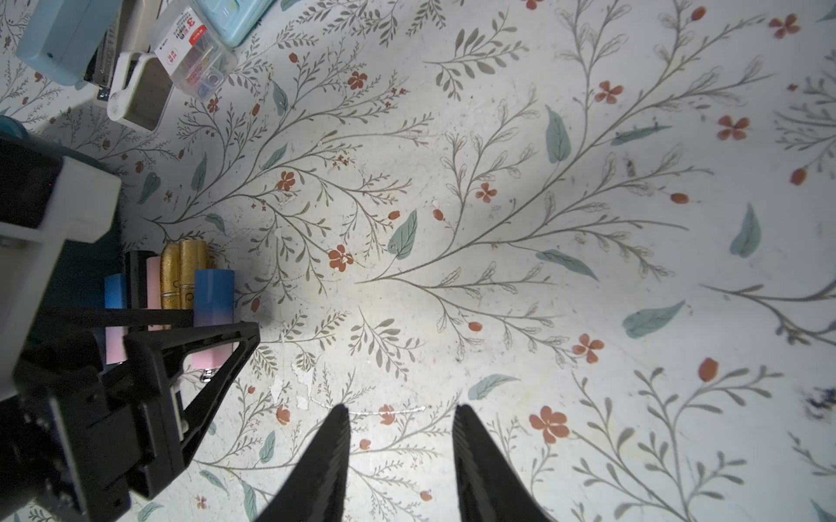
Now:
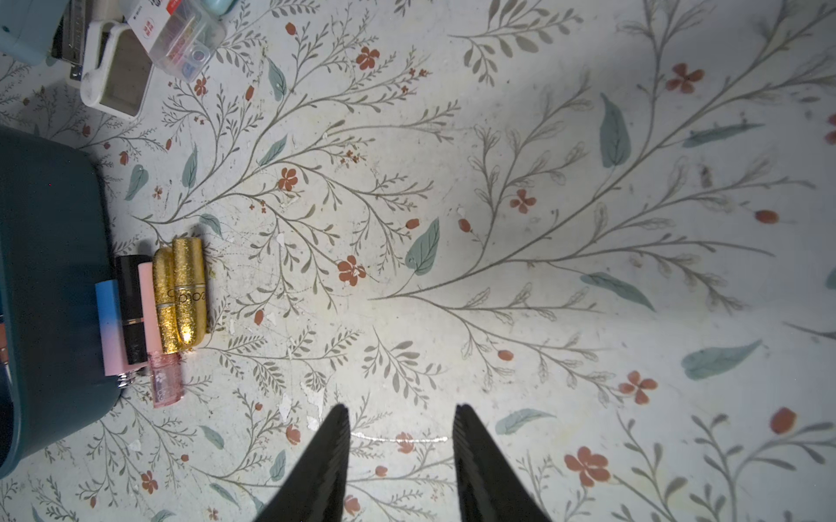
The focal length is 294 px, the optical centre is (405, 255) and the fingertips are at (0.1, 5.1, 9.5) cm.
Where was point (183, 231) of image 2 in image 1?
[189, 229]
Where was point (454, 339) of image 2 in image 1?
[431, 314]
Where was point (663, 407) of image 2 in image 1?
[610, 365]
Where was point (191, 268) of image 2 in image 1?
[195, 262]
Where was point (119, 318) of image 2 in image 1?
[124, 307]
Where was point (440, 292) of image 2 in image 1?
[418, 274]
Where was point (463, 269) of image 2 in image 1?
[437, 252]
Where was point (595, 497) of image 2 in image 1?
[558, 453]
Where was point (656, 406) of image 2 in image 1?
[604, 364]
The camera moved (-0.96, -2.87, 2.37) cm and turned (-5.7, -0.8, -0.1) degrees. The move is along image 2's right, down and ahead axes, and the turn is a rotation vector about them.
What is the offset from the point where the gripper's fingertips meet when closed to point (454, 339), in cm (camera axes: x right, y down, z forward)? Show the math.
In image 1: (431, 314)
Lens distortion: small
With the camera's turn undone = (431, 314) rotated by (5.7, 0.8, 0.1) degrees = (435, 284)
Shift in y = 284 - 339 = -55 px
Pixels from centre = 284 - 255 = 29 px
Depth = (focal length * move down - pixels from centre * move ahead) / shift = (294 * (-2.87) - 29 * 2.37) / (-55) = (-843.78 - 68.73) / (-55) = -912.51 / (-55) = 16.6 cm
Right of the camera ≈ 2.8 cm
Down from the camera ≈ 4.4 cm
Offset = (right, down, depth) - fingertips = (2.8, 4.4, 16.6) - (0.1, 5.1, 9.5) = (2.7, -0.7, 7.1) cm
Between the fingers? no
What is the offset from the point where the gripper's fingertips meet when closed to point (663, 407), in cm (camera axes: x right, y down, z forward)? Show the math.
In image 1: (610, 365)
Lens distortion: small
With the camera's turn undone = (610, 365) rotated by (5.7, 0.8, 0.1) degrees = (609, 334)
Shift in y = 334 - 407 = -73 px
Pixels from centre = 334 - 255 = 79 px
Depth = (focal length * move down - pixels from centre * move ahead) / shift = (294 * (-2.87) - 79 * 2.37) / (-73) = (-843.78 - 187.23) / (-73) = -1031.01 / (-73) = 14.1 cm
Right of the camera ≈ 12.5 cm
Down from the camera ≈ 6.9 cm
Offset = (right, down, depth) - fingertips = (12.5, 6.9, 14.1) - (0.1, 5.1, 9.5) = (12.4, 1.8, 4.6) cm
Between the fingers? no
